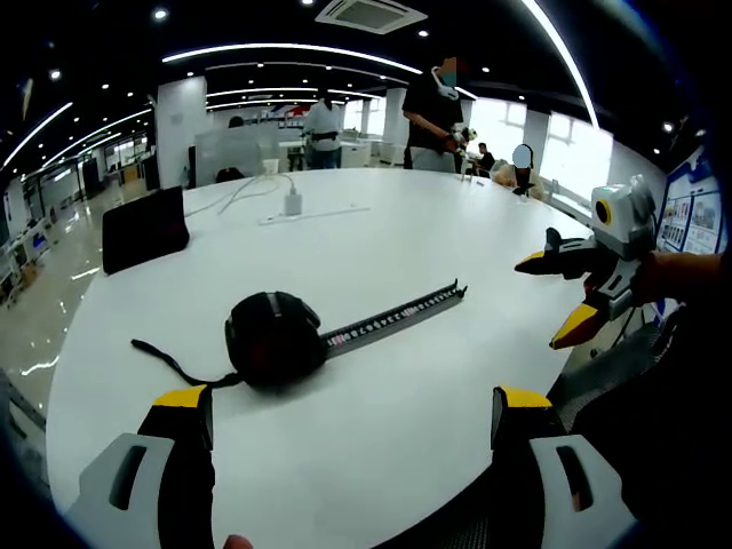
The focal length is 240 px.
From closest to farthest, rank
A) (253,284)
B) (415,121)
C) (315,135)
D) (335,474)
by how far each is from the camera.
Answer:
(335,474) < (253,284) < (415,121) < (315,135)

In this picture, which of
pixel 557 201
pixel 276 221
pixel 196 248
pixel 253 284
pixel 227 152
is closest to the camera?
pixel 253 284

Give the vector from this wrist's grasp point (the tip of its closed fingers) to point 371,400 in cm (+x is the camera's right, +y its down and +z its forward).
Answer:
(0.8, 6.1, 10.2)

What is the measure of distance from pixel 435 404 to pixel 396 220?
0.487 metres

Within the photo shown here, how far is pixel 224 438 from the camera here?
164 millimetres

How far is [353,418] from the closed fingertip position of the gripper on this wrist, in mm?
112

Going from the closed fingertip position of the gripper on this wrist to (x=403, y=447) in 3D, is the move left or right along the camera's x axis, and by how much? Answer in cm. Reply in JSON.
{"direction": "right", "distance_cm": 3.6}

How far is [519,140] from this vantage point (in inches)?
152.31

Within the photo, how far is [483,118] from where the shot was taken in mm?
4489

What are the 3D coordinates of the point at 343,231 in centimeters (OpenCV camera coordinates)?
(-3.5, -10.5, 52.5)

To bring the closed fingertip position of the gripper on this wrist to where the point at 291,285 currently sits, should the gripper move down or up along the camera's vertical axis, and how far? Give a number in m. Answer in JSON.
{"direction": "up", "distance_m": 0.050}

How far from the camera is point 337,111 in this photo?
2.672 meters

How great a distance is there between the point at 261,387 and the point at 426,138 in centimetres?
171.8

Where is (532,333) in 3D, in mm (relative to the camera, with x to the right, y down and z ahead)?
(266, 83, 298)

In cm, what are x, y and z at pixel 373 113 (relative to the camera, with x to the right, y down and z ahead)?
(37.6, -455.8, 553.7)

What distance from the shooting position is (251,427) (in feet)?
0.590

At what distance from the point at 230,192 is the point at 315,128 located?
2525mm

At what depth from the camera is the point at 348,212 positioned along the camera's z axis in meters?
0.632

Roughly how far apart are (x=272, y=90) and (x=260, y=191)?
644.8cm

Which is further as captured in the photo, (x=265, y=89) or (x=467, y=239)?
(x=265, y=89)

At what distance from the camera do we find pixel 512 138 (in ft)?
13.159

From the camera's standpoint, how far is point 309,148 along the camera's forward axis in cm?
288.3

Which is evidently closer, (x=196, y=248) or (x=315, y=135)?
(x=196, y=248)

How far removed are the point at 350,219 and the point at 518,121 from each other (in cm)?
587.2

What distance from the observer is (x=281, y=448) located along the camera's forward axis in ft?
0.551

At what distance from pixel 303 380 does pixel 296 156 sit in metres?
3.662

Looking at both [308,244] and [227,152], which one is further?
[227,152]
